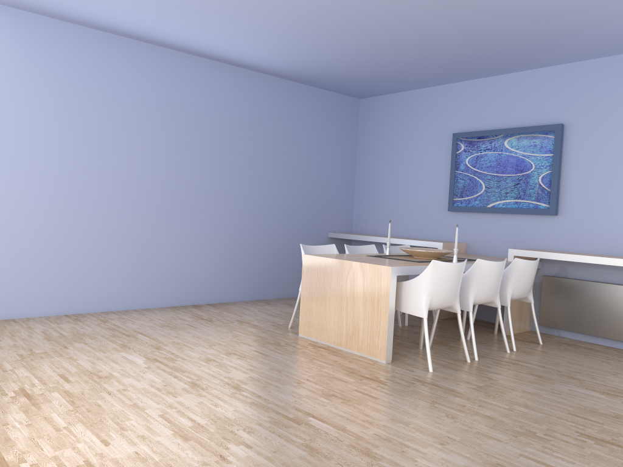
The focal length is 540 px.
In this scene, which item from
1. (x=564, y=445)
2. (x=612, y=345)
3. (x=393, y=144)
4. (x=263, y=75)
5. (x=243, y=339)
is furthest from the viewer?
(x=393, y=144)

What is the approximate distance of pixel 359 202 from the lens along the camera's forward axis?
24.4 ft

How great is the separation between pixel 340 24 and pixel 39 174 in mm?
2971

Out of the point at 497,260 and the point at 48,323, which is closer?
the point at 48,323

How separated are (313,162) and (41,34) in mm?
3365

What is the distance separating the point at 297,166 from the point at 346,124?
1037mm

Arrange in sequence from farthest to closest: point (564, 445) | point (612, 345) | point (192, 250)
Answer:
1. point (192, 250)
2. point (612, 345)
3. point (564, 445)

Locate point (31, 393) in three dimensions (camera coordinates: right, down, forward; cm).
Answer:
(-154, 88, 297)

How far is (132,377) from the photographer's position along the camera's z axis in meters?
3.34

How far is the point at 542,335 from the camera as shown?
210 inches

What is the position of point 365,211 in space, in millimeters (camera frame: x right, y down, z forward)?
(740, -294, 7336)

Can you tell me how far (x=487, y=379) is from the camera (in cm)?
373

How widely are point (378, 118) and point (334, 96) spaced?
66 cm

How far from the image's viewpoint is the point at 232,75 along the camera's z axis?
6.09 m

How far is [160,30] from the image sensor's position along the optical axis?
16.4 feet

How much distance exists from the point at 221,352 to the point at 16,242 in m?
2.22

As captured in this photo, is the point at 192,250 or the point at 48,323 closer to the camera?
the point at 48,323

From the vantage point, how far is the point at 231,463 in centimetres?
228

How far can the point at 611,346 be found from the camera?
4.98 m

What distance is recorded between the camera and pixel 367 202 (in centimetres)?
731

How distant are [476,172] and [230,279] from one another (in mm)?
3035

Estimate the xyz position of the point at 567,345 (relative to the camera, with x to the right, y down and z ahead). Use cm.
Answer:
(234, 103, 493)

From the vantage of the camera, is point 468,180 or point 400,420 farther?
point 468,180
